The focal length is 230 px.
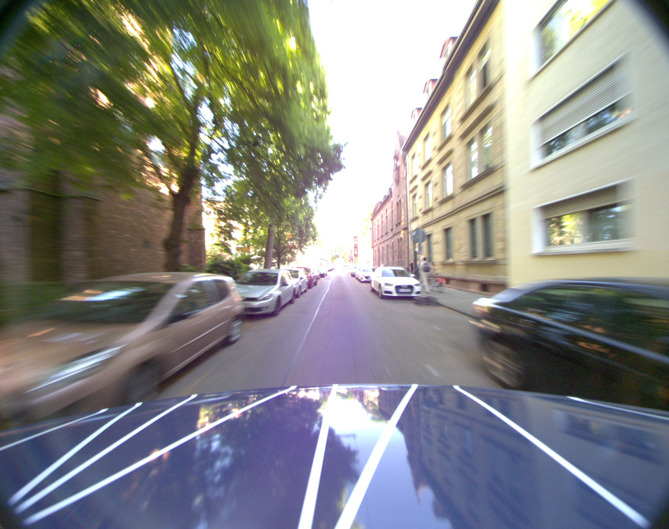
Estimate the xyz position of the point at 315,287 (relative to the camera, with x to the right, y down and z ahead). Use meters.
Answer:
(-1.60, 1.60, 18.51)

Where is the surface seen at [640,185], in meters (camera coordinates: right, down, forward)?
(6.17, -1.64, 4.75)

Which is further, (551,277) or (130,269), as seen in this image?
(130,269)

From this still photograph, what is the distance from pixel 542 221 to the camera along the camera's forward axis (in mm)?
7195

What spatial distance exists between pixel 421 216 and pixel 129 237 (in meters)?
19.9

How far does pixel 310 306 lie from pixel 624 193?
9330 mm

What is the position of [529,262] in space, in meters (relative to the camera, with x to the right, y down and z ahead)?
(6.25, -0.16, 7.57)

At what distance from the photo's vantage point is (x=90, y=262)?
11474 mm

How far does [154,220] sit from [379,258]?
28615 millimetres

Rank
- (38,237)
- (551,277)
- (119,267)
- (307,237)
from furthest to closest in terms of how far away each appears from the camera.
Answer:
(307,237)
(119,267)
(38,237)
(551,277)

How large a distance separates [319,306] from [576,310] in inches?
314

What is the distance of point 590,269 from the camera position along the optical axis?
18.8 ft

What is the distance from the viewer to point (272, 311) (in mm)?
7266

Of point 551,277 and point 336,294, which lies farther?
point 336,294

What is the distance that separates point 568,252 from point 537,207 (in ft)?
5.36

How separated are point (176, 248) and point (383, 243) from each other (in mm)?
26814

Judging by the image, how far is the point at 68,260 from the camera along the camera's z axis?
11.2m

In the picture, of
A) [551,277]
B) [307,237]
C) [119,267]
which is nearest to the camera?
[551,277]

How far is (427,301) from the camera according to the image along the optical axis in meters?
8.80

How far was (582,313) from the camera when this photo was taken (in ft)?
8.79

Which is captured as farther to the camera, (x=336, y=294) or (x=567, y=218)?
(x=336, y=294)

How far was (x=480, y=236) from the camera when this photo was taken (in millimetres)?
10154

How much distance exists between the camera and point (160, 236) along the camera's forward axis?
1762cm
